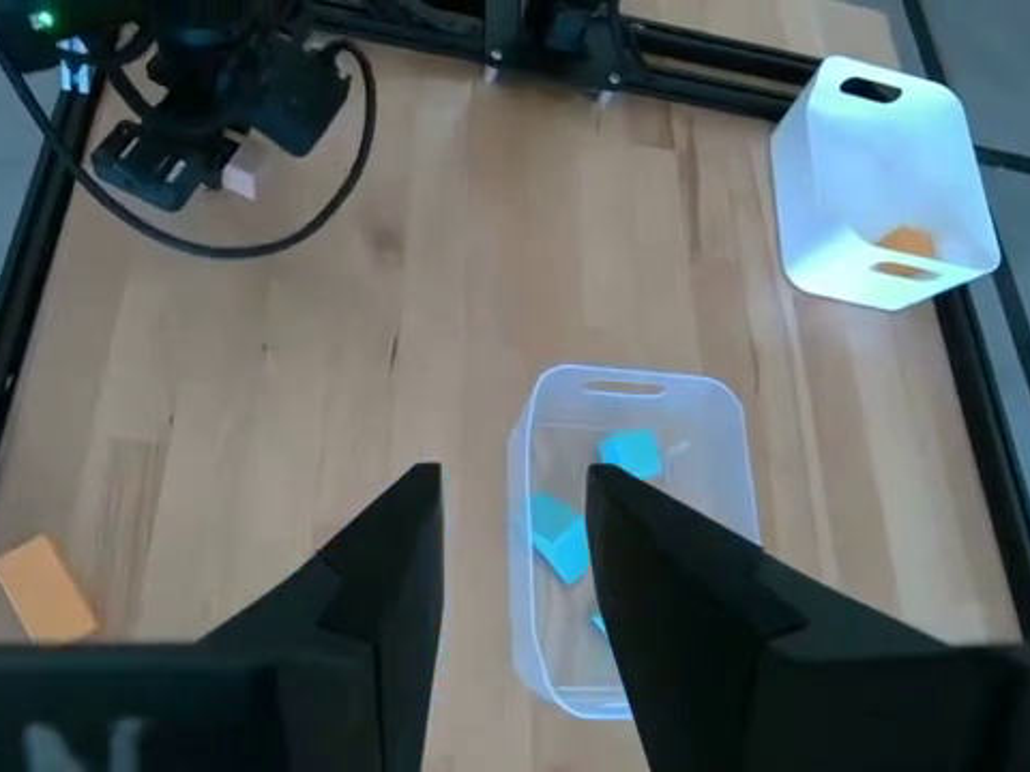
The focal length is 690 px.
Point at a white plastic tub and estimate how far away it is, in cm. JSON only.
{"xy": [872, 151], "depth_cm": 65.2}
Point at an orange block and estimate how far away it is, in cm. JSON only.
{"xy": [52, 610], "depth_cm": 37.9}
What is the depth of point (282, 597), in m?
0.07
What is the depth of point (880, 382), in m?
0.57
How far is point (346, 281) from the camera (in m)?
0.51
